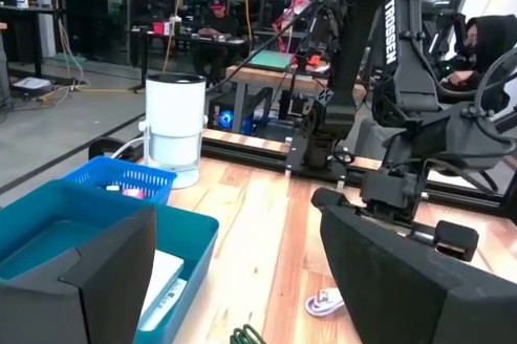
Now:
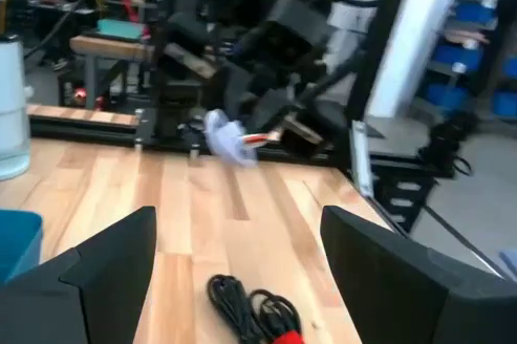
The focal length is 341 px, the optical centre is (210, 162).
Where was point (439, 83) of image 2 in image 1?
out of view
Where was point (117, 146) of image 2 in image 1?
[269, 170]
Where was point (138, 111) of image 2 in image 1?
[288, 139]
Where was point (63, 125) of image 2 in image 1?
[223, 147]
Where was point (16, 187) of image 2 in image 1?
[189, 195]
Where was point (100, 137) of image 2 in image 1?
[254, 161]
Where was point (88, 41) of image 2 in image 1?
[242, 71]
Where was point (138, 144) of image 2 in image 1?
[288, 170]
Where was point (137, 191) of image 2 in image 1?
[286, 211]
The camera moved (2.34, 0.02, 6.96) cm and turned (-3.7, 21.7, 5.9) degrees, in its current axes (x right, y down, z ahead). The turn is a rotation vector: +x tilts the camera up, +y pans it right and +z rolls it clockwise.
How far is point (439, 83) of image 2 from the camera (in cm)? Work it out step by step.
Match in image 1: out of view, so can't triangulate
Depth by eye ≈ 463.9 cm
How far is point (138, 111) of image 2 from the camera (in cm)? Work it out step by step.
Match in image 1: (288, 139)
Lens distortion: small
With the camera's turn undone = (288, 139) rotated by (3.7, -21.7, -5.9) degrees = (153, 116)
Disparity in x = 153 - 138 = 15 px
Pixels from centre = 153 - 210 = -57 px
Depth = (focal length * move right - pixels from centre * move ahead) / disparity = (341 * 2.34 - (-57) * 6.96) / 15 = (797.94 - (-396.72)) / 15 = 1194.66 / 15 = 79.6 cm
